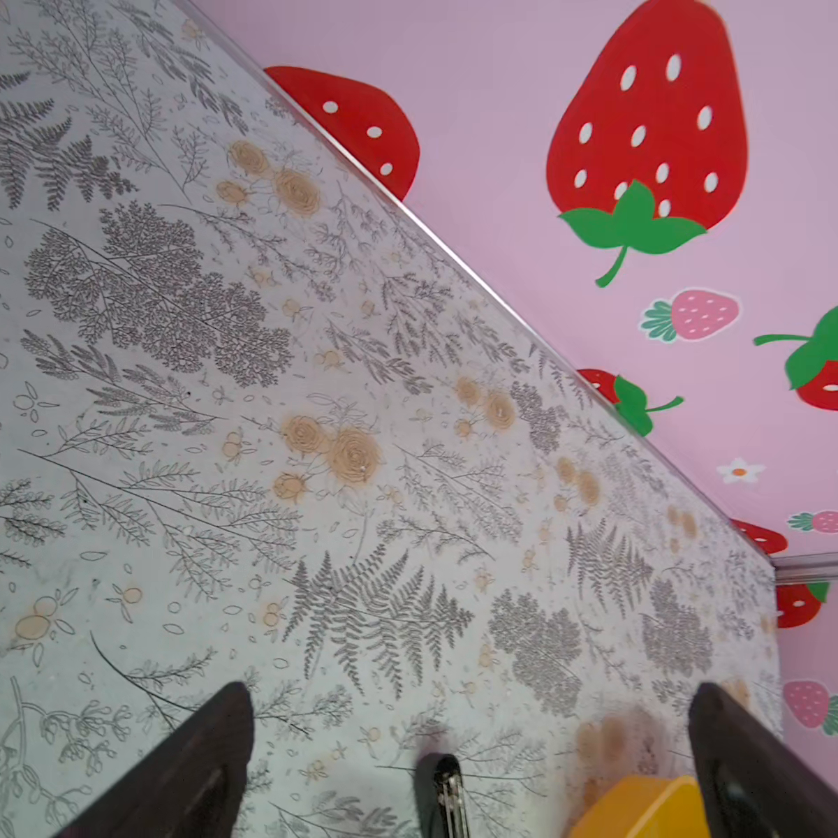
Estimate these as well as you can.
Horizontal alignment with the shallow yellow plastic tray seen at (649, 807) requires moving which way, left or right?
right

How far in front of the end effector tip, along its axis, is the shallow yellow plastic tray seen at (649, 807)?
6.1 in

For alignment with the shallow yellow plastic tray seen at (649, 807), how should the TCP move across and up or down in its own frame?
5.8 in right, 13.3 in down

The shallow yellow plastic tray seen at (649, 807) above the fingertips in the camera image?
no

